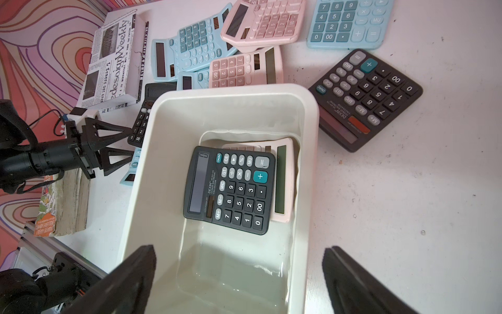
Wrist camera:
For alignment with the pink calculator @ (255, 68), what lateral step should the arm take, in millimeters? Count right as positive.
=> 21
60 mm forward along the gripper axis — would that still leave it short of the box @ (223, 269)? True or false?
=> True.
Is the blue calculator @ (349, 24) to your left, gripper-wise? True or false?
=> False.
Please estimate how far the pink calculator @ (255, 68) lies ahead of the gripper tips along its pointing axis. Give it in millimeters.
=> 312
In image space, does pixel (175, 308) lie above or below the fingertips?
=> Below.
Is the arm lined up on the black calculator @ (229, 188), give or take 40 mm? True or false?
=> False.
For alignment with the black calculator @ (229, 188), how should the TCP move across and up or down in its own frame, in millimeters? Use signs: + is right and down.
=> (-24, 83)
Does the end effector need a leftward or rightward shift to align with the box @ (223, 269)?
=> left
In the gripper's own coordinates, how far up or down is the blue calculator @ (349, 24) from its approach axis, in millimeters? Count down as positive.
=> -143
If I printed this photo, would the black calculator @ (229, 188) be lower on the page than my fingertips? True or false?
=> False.
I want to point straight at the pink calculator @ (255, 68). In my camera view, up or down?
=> up
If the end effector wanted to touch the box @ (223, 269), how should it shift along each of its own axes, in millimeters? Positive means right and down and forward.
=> (-35, 219, 133)
